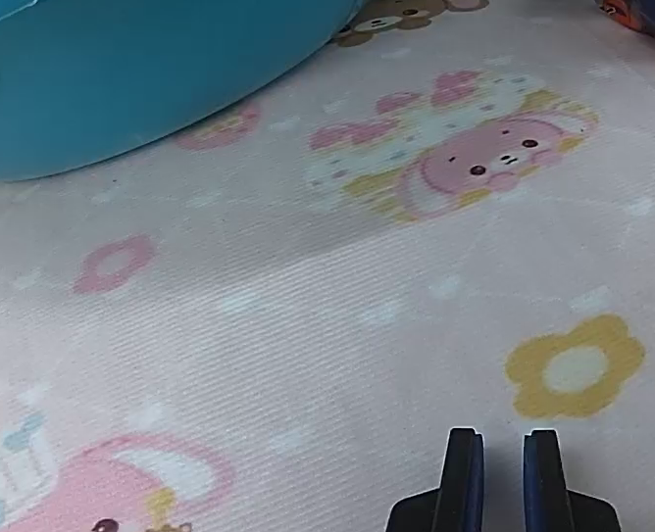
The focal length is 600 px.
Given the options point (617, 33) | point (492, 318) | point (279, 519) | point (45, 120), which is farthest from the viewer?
point (617, 33)

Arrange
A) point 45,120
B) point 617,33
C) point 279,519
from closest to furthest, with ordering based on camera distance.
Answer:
1. point 279,519
2. point 45,120
3. point 617,33

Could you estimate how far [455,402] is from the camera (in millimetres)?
134

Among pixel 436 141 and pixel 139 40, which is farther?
pixel 436 141

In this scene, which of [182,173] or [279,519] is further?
[182,173]

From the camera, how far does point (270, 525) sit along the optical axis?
12.4cm

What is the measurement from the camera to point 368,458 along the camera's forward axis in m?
0.129

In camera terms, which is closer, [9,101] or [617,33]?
[9,101]

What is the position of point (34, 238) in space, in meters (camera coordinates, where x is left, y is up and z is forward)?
(0.103, 0.010, 0.191)

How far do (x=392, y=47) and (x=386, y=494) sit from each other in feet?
0.550

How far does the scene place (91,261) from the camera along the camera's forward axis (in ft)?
0.589

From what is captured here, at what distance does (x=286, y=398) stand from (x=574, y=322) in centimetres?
7.4

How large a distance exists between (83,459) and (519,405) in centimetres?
11.0

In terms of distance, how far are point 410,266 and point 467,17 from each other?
0.132 meters

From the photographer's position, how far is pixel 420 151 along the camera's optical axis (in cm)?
18.5

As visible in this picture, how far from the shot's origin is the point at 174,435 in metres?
0.141

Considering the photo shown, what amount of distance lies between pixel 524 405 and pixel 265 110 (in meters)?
0.135

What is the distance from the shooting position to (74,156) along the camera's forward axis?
189 millimetres

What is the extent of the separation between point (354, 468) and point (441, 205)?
8.0cm

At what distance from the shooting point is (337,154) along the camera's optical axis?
190 mm

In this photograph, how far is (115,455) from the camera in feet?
0.458

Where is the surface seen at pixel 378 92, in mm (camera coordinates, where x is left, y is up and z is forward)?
(-16, 61, 207)

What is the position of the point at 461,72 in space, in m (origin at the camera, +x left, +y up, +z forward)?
(-0.046, 0.071, 0.209)
